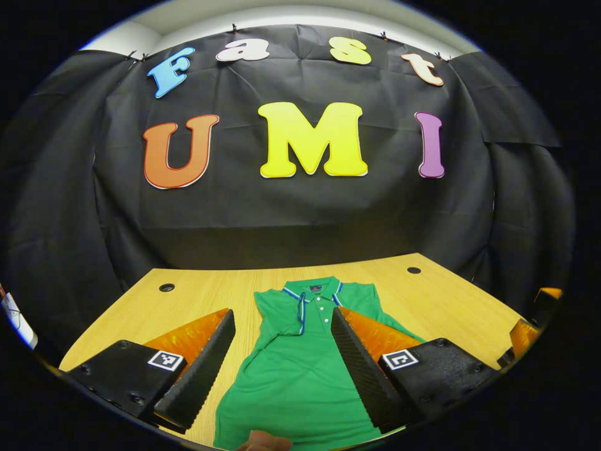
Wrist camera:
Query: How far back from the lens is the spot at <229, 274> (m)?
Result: Looks like 0.597 m.
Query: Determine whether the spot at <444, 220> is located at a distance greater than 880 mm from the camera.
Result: No
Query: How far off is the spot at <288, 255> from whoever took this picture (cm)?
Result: Around 65.5 cm.
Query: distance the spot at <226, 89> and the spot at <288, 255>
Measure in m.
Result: Approximately 0.727 m.
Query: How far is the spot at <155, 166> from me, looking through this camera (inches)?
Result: 20.9 in.
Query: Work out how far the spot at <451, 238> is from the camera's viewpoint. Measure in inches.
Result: Its depth is about 25.6 in.
